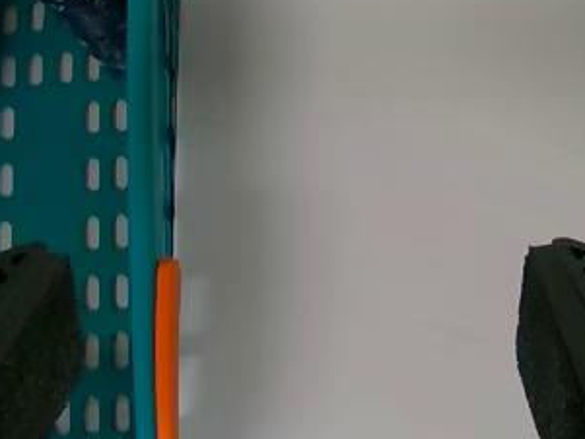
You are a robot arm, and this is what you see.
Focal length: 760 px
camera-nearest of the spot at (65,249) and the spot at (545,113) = spot at (545,113)
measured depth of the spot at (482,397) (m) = 0.31
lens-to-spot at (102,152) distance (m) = 0.49
